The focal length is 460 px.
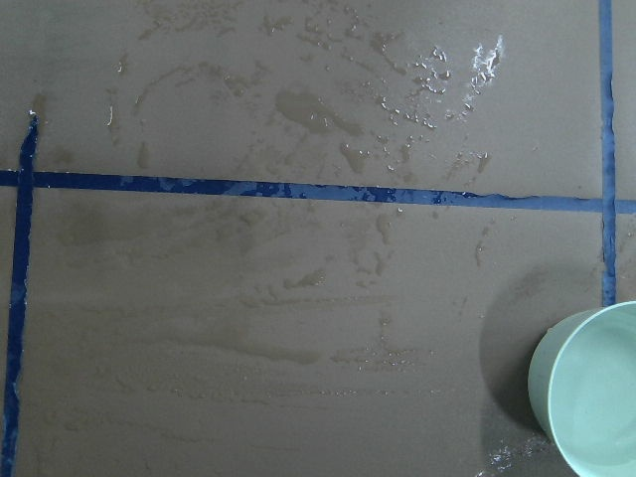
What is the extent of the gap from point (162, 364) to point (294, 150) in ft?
0.540

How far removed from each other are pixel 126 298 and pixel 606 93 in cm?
36.3

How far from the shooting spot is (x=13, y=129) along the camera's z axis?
0.296 metres

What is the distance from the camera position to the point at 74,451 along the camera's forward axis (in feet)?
0.955

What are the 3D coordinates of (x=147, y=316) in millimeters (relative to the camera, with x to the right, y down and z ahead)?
(-110, 49, 299)

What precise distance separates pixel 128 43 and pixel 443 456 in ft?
1.138

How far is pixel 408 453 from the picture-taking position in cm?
30.9

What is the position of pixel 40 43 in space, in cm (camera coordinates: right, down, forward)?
(-18.1, -12.9, 30.0)

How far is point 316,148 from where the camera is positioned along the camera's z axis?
313mm

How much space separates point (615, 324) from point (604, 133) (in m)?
0.135

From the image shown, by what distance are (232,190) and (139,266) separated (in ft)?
0.254

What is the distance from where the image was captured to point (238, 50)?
31.1 cm

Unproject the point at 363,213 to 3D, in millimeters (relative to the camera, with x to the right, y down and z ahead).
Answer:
(30, -19, 314)

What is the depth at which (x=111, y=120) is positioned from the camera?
30.2 centimetres

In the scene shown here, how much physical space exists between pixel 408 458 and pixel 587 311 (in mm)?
153

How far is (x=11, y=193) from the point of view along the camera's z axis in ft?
0.966

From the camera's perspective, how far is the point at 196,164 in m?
0.305

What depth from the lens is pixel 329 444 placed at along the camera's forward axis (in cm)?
30.5
